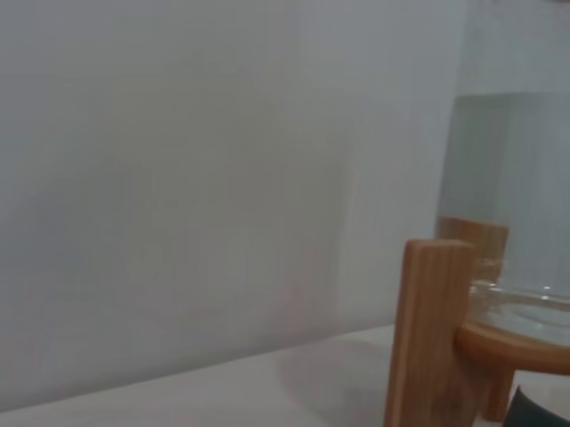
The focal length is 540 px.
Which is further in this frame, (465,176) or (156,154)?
(156,154)

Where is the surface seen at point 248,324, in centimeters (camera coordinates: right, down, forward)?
(-2.7, 9.6, 47.9)

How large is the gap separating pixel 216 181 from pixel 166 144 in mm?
52

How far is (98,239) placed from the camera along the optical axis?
0.386 meters

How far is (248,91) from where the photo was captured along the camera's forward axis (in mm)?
432

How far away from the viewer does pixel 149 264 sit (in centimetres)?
41.2

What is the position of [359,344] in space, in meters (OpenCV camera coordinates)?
(0.076, 0.123, 0.518)

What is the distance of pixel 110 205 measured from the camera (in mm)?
385

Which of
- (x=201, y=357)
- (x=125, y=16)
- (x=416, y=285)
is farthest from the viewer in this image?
(x=201, y=357)

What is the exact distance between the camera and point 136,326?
416 mm

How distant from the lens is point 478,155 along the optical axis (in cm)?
27.6

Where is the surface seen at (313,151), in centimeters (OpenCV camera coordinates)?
(3.1, -5.8, 48.6)

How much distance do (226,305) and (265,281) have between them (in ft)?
0.141

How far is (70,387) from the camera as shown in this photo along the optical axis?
1.295ft

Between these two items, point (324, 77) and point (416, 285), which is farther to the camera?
point (324, 77)

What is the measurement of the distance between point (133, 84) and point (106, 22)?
42 mm

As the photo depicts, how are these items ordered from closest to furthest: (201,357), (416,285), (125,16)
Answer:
(416,285), (125,16), (201,357)

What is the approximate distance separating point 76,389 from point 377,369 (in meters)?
0.240

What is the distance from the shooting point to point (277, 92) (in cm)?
44.8

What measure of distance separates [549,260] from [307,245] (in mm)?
267

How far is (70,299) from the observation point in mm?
383

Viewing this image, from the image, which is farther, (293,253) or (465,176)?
(293,253)

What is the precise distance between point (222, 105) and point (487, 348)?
0.262 meters
